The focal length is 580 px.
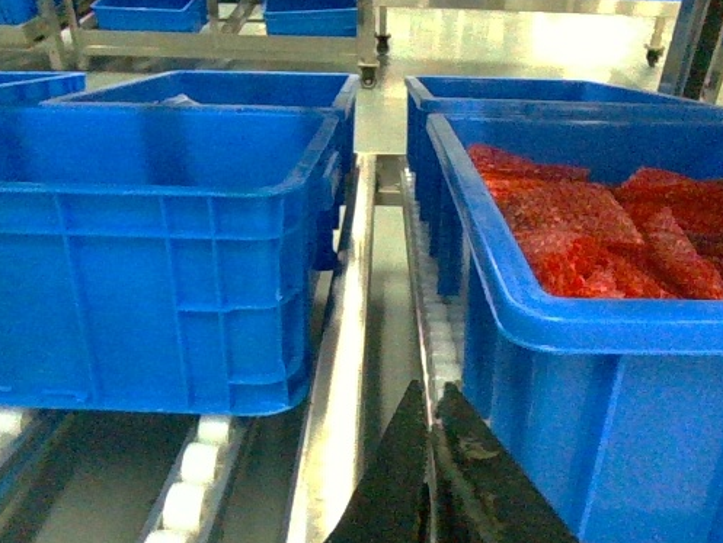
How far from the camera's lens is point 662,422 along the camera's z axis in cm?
23.8

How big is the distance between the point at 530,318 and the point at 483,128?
1.591 ft

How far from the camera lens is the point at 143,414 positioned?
48.7 centimetres

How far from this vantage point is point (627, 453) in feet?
0.806

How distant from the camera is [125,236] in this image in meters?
0.346

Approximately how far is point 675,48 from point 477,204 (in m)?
0.760

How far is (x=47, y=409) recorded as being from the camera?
1.413 ft

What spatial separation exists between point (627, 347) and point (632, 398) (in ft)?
0.123

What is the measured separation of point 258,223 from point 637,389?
0.218 metres

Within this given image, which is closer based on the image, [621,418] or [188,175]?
[621,418]

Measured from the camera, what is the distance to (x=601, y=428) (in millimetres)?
235

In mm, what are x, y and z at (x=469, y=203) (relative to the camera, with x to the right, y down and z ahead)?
(61, -39, 332)

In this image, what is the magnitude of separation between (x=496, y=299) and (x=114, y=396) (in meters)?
0.289

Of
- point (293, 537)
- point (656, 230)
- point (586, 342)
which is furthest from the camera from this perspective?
point (656, 230)

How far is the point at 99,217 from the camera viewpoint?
34.4 centimetres

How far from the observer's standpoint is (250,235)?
347mm

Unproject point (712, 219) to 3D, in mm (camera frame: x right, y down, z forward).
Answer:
(345, -52, 567)

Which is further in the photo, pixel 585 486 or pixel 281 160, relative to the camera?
pixel 281 160

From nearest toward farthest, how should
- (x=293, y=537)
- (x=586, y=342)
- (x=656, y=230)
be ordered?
1. (x=586, y=342)
2. (x=293, y=537)
3. (x=656, y=230)

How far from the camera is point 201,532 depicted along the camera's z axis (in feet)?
1.107

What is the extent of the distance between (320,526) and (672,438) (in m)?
0.194

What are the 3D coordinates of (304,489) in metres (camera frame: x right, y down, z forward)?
(-0.034, 0.133, 0.356)
